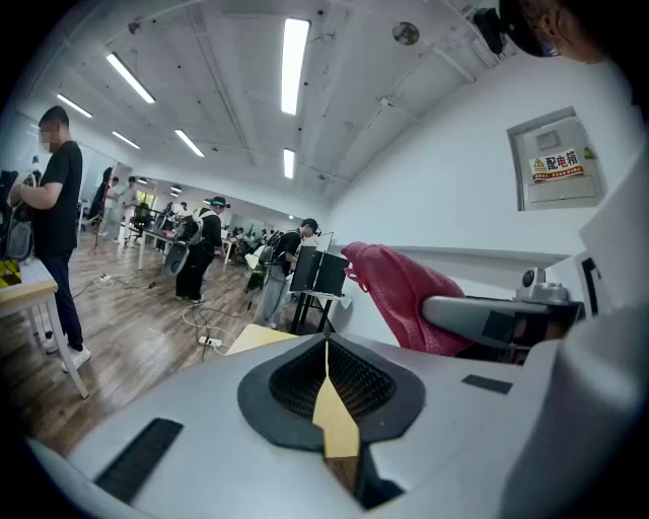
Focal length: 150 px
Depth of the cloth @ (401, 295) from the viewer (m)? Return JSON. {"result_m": 0.135}
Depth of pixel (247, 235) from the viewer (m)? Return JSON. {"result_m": 5.027}
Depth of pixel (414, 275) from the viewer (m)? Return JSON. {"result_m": 0.130}
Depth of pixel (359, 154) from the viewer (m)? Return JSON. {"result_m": 2.479}
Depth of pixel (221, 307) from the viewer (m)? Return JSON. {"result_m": 1.988}
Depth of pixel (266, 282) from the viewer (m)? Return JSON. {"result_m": 1.785}
